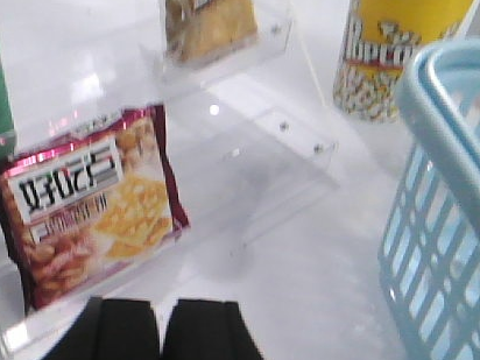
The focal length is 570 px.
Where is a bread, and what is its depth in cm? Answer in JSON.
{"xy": [209, 9], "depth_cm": 45.1}
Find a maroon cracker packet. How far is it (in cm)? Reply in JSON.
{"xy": [94, 206], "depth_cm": 39.9}
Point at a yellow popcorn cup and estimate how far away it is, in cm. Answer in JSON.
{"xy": [402, 27], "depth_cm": 51.9}
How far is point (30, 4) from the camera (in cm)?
77.7
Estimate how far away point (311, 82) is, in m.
0.654
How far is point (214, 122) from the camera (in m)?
0.599
